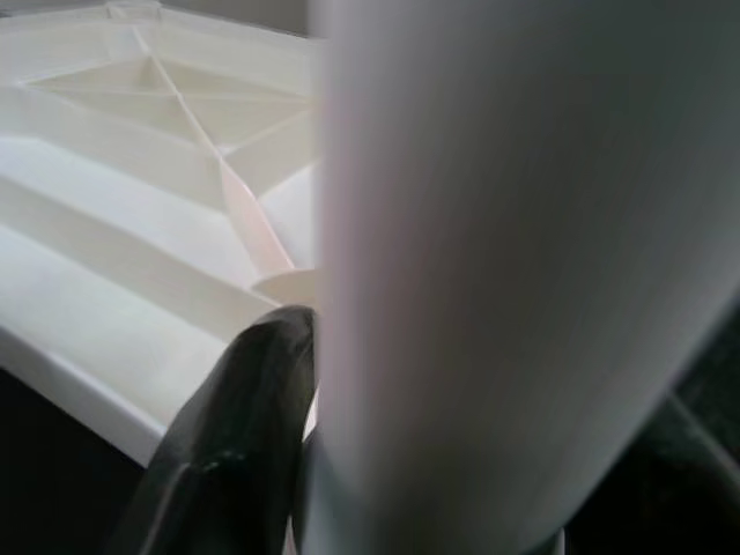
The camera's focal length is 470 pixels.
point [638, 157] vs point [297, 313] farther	point [297, 313]
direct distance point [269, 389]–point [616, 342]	1.8 inches
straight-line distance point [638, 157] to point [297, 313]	2.0 inches
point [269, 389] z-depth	2.5 inches
